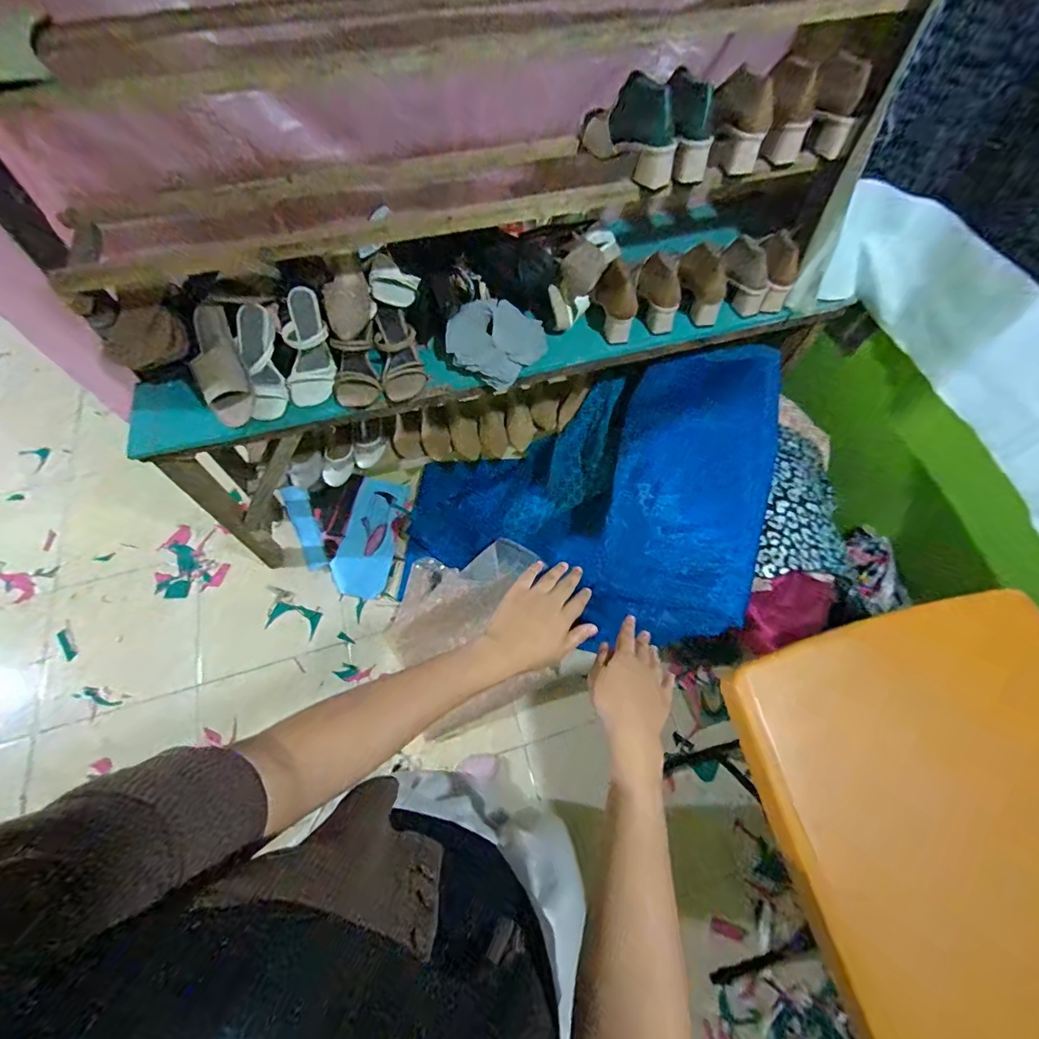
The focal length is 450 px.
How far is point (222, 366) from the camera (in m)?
0.83
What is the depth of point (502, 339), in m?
0.90
